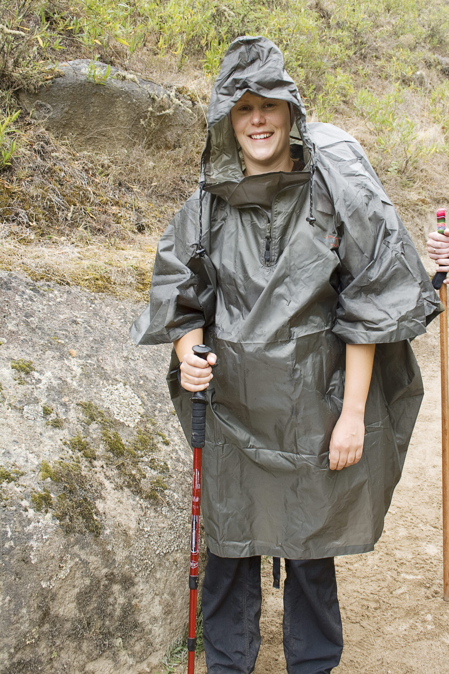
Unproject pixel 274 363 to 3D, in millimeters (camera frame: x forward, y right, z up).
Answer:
(1815, 180, -96)

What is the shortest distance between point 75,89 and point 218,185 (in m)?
3.39

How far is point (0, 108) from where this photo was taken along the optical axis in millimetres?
4133

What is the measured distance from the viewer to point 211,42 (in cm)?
637

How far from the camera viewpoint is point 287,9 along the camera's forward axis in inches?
322

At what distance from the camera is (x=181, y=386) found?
6.86 ft

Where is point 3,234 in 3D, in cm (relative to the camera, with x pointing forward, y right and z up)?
(340, -150, 69)

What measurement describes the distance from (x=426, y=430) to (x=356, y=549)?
2800 mm

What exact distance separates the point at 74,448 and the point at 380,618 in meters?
1.77

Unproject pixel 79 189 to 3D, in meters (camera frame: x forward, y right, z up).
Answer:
(4.17, -1.21, 1.23)

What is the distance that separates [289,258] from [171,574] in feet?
5.01

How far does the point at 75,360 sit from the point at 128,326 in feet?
1.82

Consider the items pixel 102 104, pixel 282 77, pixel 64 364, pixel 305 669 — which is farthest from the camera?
pixel 102 104

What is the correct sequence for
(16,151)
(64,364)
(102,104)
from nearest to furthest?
(64,364), (16,151), (102,104)

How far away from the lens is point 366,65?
8.98 metres

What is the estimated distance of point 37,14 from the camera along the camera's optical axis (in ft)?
15.8

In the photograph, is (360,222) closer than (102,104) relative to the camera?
Yes

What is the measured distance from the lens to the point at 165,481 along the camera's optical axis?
2.51 meters

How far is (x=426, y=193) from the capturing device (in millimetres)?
6934

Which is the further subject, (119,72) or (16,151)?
(119,72)

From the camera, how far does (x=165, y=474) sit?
2539 millimetres

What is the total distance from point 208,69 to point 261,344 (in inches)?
209

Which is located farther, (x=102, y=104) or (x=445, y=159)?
(x=445, y=159)
